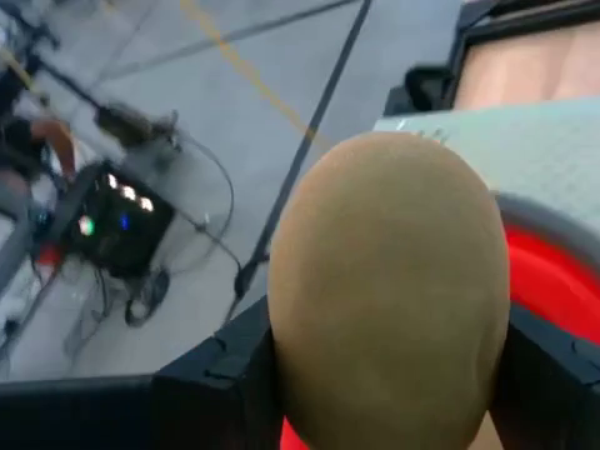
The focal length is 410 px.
<question>depth from camera for the point at (339, 170)
Tell me briefly.</question>
<answer>0.08 m, roughly.</answer>
<question>What's the depth of the point at (165, 179) in this frame? Tell me briefly.</question>
<answer>That's 2.79 m.</answer>
<question>which is deeper the point at (443, 194) or the point at (239, 59)
Tell me briefly.</question>
<answer>The point at (239, 59), I'd say.</answer>
